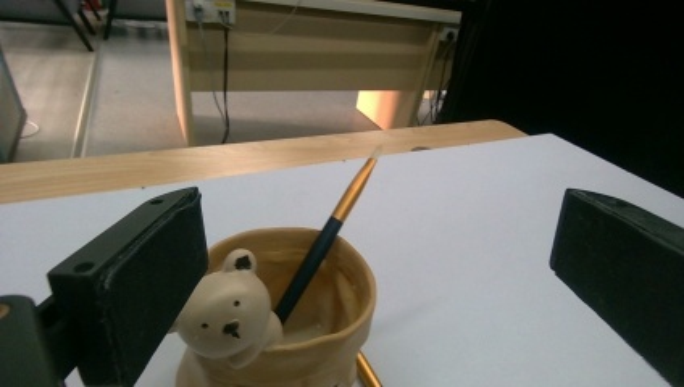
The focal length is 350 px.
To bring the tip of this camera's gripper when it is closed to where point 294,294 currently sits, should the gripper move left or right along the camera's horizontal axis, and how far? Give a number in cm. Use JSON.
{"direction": "left", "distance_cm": 3.1}

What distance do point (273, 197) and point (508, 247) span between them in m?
0.212

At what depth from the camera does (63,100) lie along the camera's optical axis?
1.892m

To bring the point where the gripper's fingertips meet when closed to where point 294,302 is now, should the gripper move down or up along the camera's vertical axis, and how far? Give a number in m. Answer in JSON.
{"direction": "down", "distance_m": 0.043}

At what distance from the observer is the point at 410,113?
1.868 metres

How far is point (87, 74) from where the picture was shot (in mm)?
2241

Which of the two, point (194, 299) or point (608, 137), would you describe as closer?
point (194, 299)

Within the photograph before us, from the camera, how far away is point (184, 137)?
5.577 ft

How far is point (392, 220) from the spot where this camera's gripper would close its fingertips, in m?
0.204

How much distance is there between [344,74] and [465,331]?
1523 mm

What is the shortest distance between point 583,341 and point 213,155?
37.1cm

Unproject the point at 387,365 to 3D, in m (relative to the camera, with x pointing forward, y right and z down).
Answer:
(0.199, 0.027, 0.099)

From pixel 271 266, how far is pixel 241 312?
71 millimetres

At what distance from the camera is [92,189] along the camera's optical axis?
0.313 metres

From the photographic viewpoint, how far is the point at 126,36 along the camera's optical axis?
3.108m

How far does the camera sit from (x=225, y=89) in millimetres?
1380

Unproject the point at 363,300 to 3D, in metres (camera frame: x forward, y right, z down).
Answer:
(0.150, 0.010, 0.047)

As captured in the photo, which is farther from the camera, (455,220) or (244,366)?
(455,220)

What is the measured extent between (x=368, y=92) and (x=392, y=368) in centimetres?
212.3

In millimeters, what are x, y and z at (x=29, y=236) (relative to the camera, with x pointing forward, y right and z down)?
(236, -211, 30)

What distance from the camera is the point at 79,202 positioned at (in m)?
0.270

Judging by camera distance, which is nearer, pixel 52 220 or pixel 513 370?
pixel 513 370

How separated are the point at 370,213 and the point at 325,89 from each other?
139.2 cm

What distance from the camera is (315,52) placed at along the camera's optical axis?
4.885ft

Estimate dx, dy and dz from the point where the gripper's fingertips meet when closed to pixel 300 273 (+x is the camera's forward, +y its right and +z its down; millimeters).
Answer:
(48, -29, 30)

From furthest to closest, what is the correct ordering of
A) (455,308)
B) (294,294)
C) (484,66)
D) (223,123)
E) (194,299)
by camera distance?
(223,123) → (484,66) → (455,308) → (294,294) → (194,299)

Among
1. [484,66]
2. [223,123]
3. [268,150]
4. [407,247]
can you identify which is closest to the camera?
[407,247]
